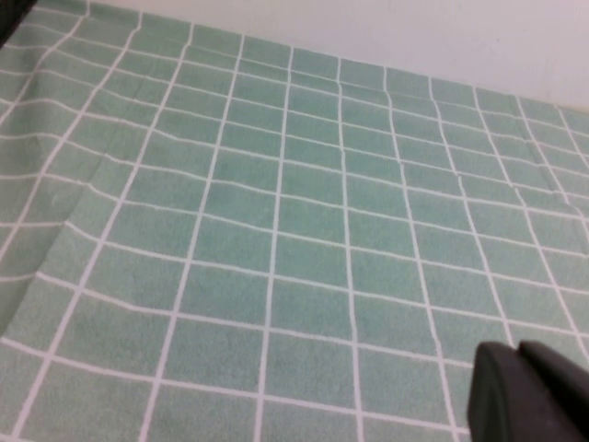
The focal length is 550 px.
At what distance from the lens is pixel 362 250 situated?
0.356 m

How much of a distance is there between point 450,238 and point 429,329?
0.088 metres

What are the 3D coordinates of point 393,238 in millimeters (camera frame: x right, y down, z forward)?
(71, 7, 372)

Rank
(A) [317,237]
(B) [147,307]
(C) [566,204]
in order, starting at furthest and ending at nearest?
(C) [566,204]
(A) [317,237]
(B) [147,307]

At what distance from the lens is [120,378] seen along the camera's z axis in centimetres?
25.3

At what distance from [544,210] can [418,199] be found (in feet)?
0.348

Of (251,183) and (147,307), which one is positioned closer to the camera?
(147,307)

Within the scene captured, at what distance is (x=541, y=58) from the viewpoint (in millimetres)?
545

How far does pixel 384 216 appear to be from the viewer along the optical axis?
387 millimetres

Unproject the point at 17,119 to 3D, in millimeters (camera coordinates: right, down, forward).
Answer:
(-177, -72, 369)

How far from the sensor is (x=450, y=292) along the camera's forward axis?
1.140 feet

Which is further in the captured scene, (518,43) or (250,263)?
(518,43)

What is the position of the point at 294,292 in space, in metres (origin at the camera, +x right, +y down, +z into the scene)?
(0.004, 0.036, 0.317)

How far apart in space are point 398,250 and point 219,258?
12.1 centimetres

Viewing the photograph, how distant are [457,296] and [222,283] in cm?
14.7

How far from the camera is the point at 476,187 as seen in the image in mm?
441

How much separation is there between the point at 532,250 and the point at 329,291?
167 millimetres

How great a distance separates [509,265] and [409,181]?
9.6 centimetres

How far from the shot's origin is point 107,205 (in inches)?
12.93

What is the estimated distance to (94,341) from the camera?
26.3 centimetres

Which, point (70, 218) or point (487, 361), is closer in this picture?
point (487, 361)

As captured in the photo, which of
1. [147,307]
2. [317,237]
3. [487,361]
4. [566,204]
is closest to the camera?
[487,361]

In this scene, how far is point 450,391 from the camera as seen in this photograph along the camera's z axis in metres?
0.293
